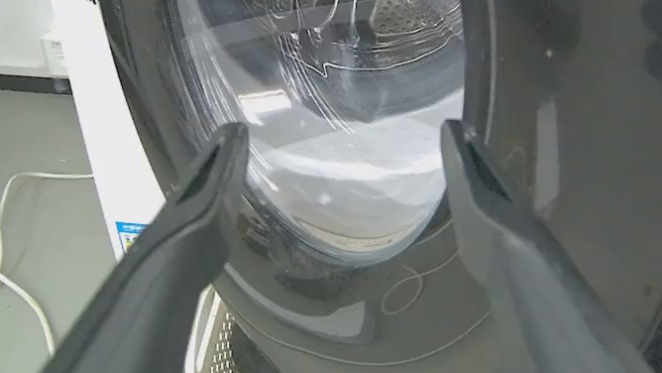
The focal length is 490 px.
<question>Identify whichever of the surface at 120,205 and the surface at 98,221 lies farther from the camera.</question>
<answer>The surface at 98,221</answer>
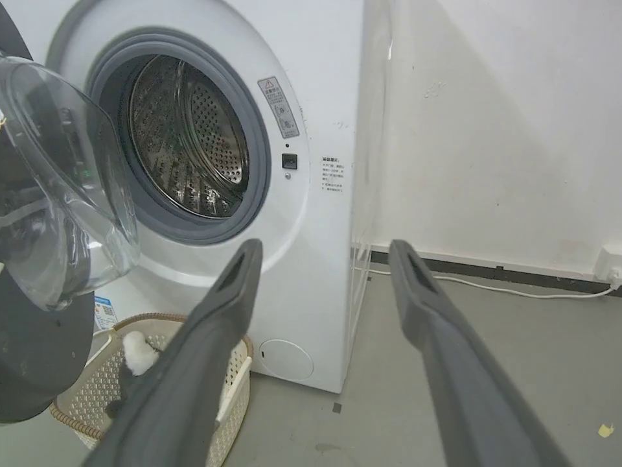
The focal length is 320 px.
<question>Identify whichever of the surface at 389,111 and the surface at 380,257 lies farther from the camera.</question>
<answer>The surface at 380,257</answer>
